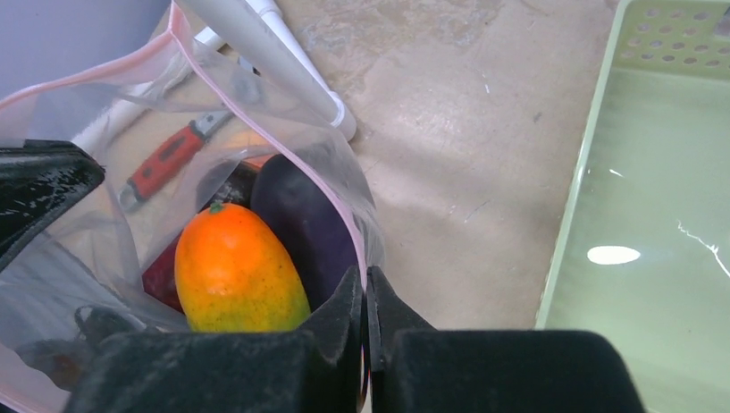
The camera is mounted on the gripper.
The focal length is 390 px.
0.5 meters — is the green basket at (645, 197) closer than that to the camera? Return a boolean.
True
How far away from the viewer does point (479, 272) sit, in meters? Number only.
0.33
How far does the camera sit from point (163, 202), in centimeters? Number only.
44
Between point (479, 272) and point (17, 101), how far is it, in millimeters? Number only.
310
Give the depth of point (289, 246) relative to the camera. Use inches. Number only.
7
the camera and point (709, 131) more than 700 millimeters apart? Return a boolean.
False
